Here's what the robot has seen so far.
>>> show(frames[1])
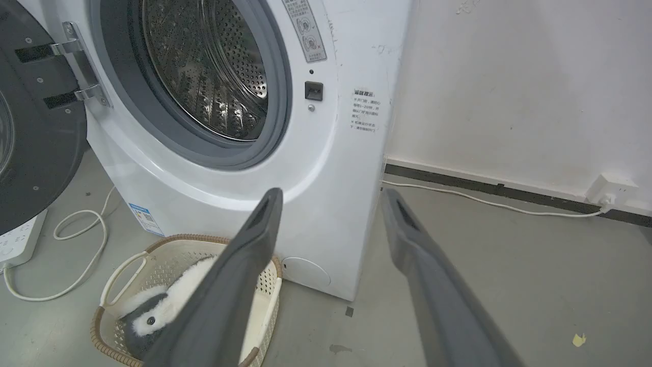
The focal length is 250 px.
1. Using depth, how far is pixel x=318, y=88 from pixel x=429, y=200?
about 26.1 inches
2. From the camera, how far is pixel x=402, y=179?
about 36.0 inches
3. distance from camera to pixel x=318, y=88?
about 12.3 inches
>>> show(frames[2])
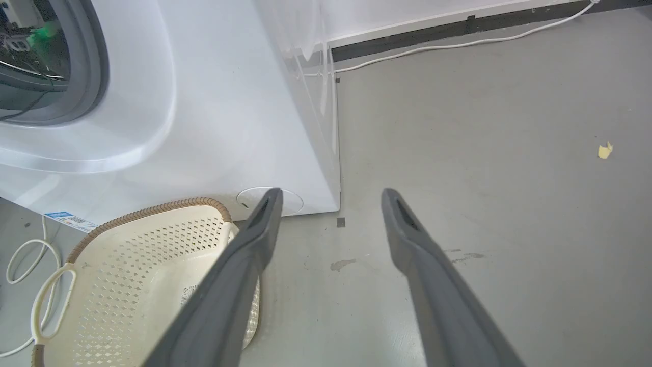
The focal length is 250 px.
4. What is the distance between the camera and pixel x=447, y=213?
about 18.7 inches
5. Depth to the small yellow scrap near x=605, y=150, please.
about 18.0 inches
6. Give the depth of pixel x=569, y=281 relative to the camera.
about 14.6 inches
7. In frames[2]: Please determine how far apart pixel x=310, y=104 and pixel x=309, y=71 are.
about 2.8 inches
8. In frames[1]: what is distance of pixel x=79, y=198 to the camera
about 33.4 inches
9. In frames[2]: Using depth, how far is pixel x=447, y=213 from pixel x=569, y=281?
about 8.1 inches
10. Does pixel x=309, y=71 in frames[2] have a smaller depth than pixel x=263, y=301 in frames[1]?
yep
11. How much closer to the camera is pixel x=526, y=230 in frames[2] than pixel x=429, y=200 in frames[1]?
16.7 inches
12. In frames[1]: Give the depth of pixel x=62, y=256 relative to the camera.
about 26.3 inches
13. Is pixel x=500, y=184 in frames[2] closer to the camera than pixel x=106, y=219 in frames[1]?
yep
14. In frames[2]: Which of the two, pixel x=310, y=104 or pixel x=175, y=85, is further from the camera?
pixel x=310, y=104
